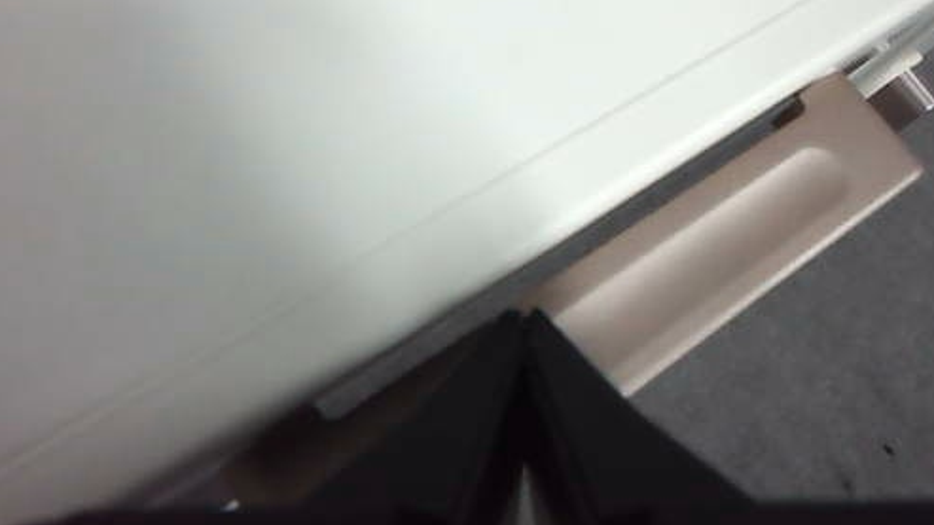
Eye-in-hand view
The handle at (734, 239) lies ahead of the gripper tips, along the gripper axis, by 3.4 cm.
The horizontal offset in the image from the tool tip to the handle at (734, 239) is 3.7 cm right.
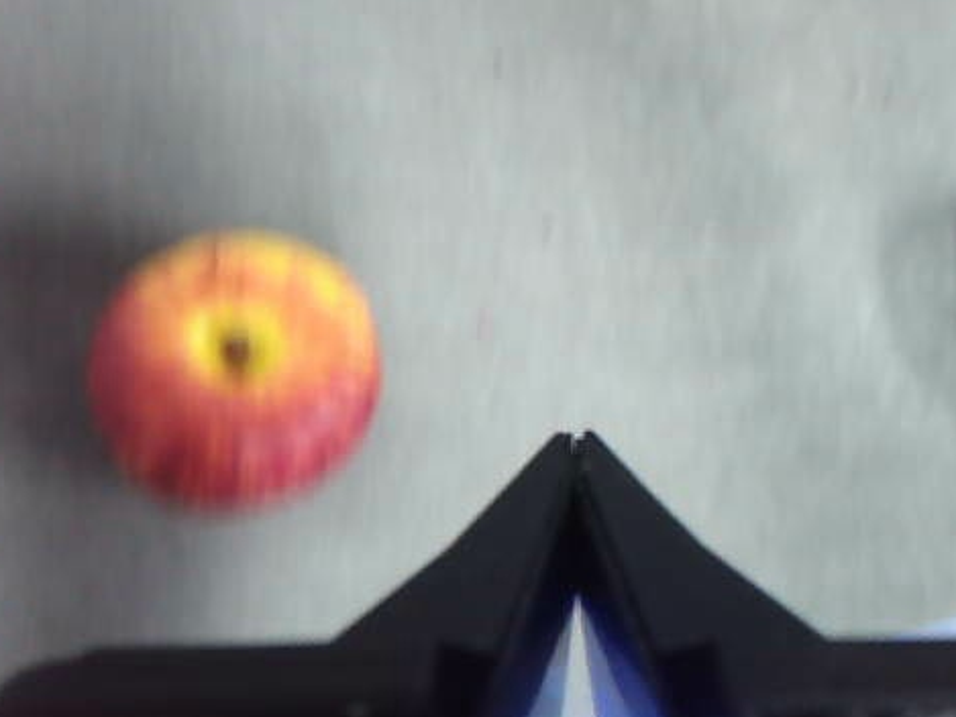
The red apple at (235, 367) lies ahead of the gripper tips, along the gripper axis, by 10.3 cm.
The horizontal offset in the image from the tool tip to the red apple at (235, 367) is 8.5 cm left.
